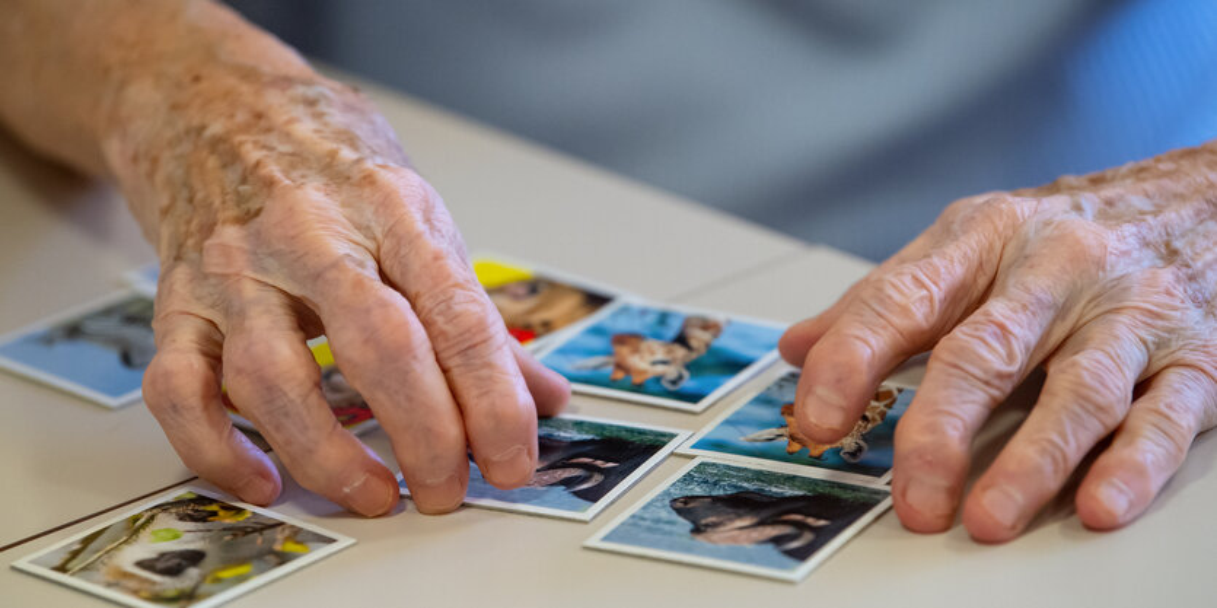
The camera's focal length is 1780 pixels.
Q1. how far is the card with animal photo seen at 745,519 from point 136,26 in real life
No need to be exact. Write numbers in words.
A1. Twelve inches

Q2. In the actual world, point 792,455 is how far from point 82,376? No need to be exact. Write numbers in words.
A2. Nine inches

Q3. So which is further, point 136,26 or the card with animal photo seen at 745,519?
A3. Point 136,26

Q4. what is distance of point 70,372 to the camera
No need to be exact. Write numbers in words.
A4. Twenty-three inches

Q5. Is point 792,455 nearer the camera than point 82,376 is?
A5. Yes

